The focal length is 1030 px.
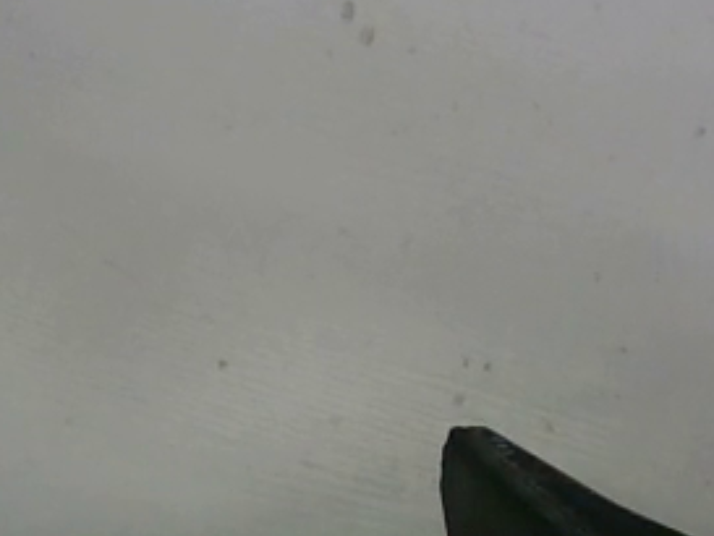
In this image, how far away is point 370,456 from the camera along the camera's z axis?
0.357 m

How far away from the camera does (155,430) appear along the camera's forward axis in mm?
339

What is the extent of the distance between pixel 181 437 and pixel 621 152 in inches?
7.70

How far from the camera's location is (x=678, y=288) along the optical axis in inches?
15.71

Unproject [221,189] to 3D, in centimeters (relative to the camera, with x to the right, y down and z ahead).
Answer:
(-4.8, -2.7, 36.0)

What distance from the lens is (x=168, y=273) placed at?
349mm

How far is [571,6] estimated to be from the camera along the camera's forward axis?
409mm

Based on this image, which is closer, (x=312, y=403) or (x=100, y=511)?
(x=100, y=511)

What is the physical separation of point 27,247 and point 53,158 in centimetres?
3.3

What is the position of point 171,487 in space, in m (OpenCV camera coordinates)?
(-0.063, 0.074, 0.337)

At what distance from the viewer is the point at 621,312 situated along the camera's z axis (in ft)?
1.283

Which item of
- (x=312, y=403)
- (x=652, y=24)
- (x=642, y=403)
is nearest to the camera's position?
(x=312, y=403)

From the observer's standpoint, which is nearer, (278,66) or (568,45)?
(278,66)

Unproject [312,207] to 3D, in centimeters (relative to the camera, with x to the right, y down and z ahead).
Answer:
(-1.7, -2.1, 36.7)

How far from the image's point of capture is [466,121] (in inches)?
15.32

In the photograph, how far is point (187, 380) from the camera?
1.131 feet

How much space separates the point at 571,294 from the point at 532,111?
70 millimetres

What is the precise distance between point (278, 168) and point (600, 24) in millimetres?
139

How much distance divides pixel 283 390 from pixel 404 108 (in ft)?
0.370

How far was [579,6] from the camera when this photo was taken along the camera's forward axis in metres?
0.410

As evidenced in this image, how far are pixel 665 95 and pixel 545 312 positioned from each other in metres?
0.099

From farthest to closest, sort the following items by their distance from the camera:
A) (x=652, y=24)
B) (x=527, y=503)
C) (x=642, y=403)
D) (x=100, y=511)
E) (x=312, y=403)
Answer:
(x=652, y=24) → (x=642, y=403) → (x=312, y=403) → (x=100, y=511) → (x=527, y=503)
